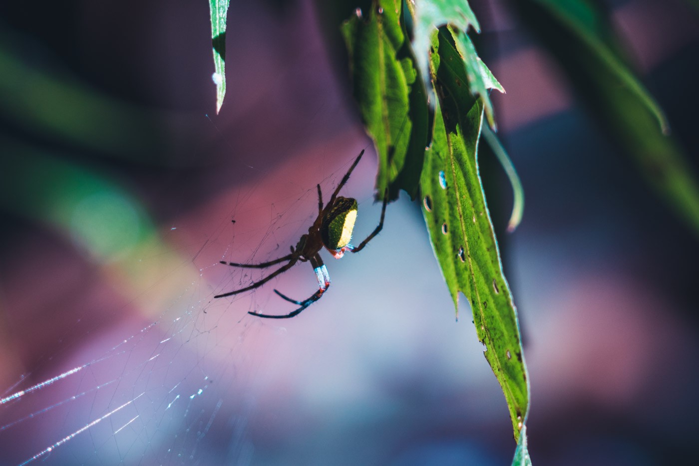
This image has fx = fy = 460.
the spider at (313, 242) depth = 11.3 centimeters.
